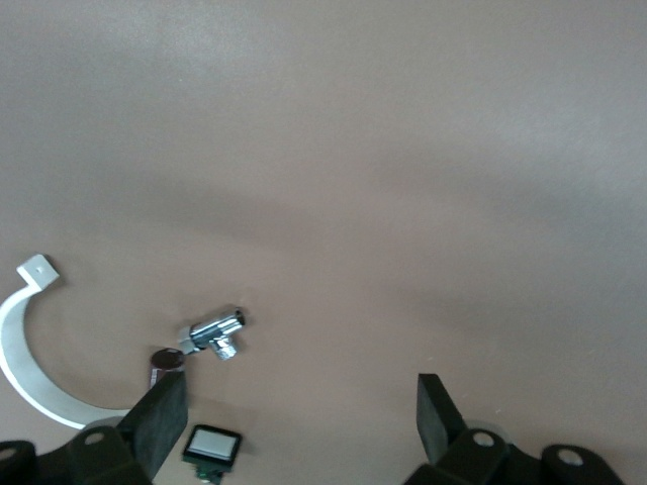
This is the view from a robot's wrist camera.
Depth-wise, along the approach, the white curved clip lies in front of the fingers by 20.4 cm.
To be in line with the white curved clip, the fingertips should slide 28.7 cm left.
